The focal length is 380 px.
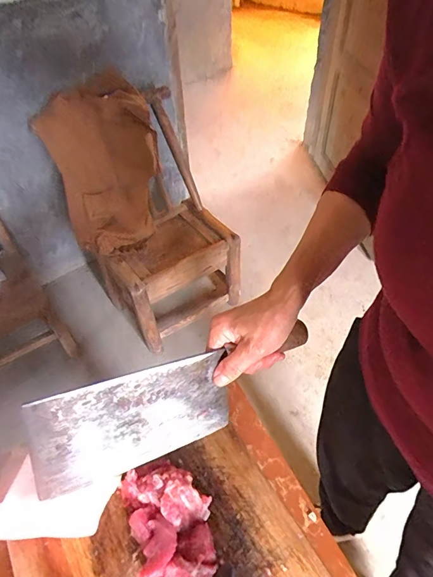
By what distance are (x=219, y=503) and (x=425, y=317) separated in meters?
0.33

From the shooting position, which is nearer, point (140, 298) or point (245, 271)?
point (140, 298)

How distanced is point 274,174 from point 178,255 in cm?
102.1

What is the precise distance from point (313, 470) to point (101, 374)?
783 mm

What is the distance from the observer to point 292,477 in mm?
458

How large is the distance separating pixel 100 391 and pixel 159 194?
3.286ft

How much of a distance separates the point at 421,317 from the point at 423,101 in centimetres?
12.0

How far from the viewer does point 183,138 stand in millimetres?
1439

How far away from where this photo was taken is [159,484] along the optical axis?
40.8 centimetres

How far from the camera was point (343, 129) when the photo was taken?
5.425ft

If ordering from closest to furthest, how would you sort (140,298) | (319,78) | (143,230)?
(140,298) → (143,230) → (319,78)

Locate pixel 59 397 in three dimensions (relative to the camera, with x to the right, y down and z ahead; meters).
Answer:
(-0.130, 0.090, 0.313)

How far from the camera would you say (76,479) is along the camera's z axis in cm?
34.1

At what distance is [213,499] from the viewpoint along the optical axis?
1.407 ft

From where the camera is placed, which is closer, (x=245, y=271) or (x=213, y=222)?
(x=213, y=222)

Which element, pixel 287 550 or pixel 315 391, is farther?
pixel 315 391

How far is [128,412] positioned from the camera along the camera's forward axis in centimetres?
35.0

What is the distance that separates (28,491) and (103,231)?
0.78m

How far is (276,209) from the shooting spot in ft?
5.81

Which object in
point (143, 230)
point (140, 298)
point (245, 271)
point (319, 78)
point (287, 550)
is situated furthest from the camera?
point (319, 78)

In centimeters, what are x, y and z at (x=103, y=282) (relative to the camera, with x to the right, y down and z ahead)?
(-44.8, -2.4, 149.9)

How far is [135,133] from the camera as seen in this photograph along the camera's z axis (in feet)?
4.16

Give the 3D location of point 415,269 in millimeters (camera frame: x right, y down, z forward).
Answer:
(117, -11, 222)
